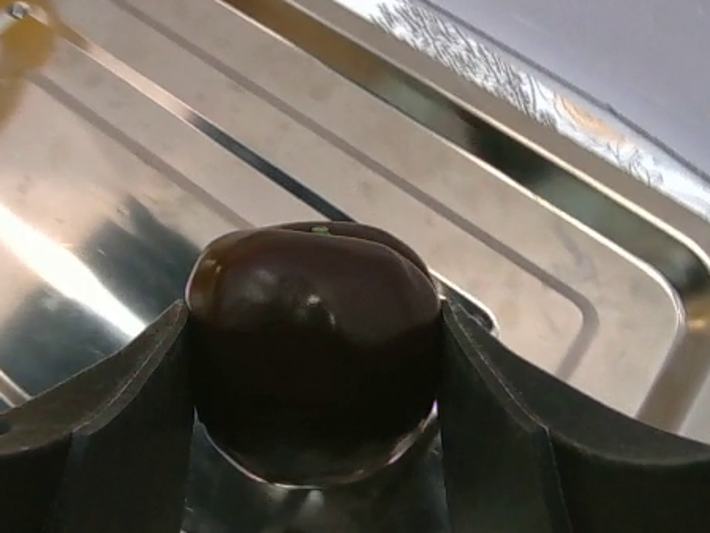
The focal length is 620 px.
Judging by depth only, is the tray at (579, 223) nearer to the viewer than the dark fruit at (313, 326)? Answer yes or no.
No.

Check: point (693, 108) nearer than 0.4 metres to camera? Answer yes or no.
Yes.

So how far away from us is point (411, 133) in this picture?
Somewhere near 0.217 metres.

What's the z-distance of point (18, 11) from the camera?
About 0.230 metres from the camera.

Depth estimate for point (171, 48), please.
0.226 metres, roughly.

